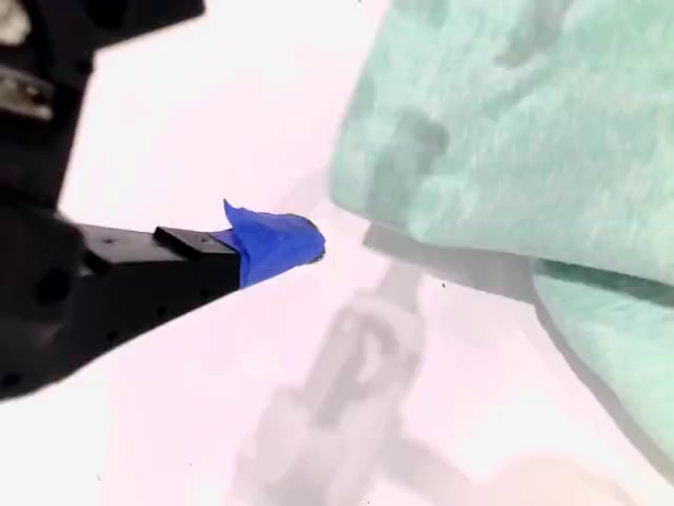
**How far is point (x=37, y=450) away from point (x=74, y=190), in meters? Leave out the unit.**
0.242

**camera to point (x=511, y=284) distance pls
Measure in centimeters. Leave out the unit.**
14.6

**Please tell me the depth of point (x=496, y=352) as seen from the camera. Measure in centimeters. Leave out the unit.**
14.3

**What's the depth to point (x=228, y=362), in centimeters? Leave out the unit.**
22.7

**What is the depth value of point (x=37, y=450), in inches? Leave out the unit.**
14.2

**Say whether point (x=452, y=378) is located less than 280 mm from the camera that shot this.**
yes

